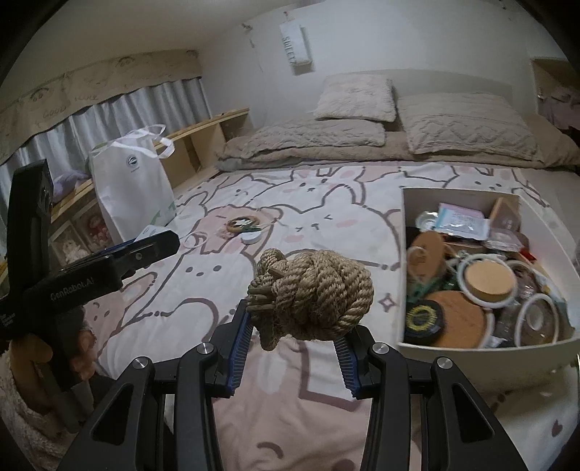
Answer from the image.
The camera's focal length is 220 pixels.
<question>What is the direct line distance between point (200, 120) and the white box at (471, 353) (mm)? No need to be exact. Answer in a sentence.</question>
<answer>A string stretched from point (200, 120) to the white box at (471, 353) would measure 1720mm.</answer>
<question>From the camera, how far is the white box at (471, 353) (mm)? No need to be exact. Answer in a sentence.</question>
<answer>The range from the camera to the white box at (471, 353) is 113mm.</answer>
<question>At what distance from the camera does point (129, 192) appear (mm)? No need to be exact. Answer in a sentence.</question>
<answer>Point (129, 192) lies at roughly 532mm from the camera.</answer>
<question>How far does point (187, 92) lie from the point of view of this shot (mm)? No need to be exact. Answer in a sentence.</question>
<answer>In camera coordinates, point (187, 92) has a depth of 1121mm.</answer>
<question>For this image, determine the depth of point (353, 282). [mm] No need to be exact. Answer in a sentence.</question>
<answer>By my estimate, point (353, 282) is 82mm from the camera.</answer>
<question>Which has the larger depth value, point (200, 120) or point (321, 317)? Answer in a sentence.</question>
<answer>As for point (200, 120) and point (321, 317), the farther away is point (200, 120).</answer>
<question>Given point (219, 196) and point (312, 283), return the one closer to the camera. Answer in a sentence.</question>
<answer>Measured from the camera, the closer of point (219, 196) and point (312, 283) is point (312, 283).</answer>
